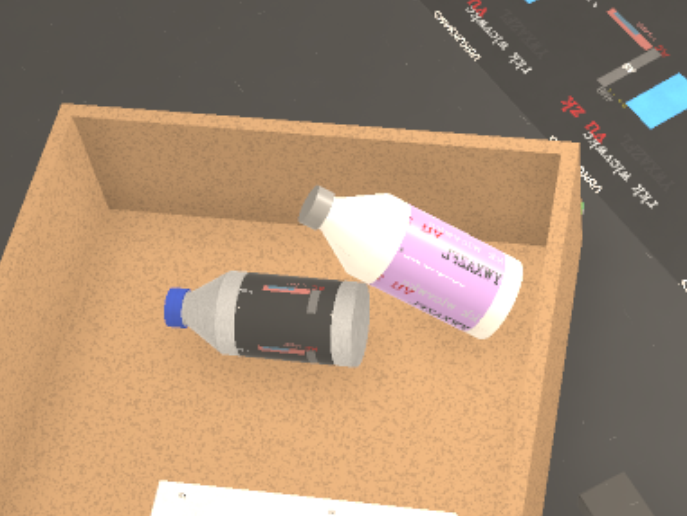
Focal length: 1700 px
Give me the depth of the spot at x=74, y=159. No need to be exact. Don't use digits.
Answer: four feet
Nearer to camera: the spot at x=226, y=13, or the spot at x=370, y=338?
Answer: the spot at x=370, y=338
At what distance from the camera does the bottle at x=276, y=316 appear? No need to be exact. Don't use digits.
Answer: four feet
